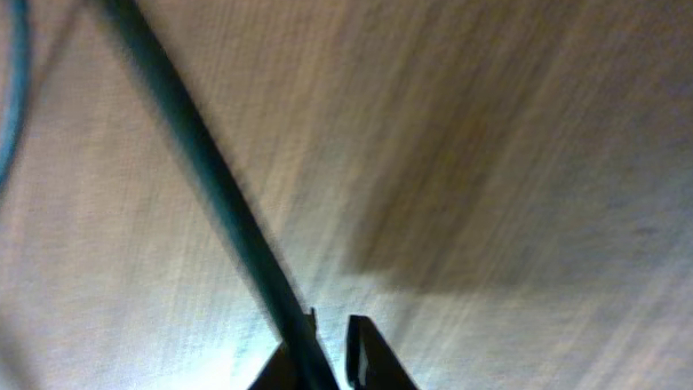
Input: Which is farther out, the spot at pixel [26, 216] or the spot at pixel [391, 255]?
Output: the spot at pixel [26, 216]
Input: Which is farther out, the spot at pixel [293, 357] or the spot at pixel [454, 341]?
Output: the spot at pixel [454, 341]
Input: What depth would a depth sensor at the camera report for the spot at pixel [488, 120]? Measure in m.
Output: 0.10 m
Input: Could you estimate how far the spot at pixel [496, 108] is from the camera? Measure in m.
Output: 0.10 m
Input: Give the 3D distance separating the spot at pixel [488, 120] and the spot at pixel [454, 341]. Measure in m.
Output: 0.06 m
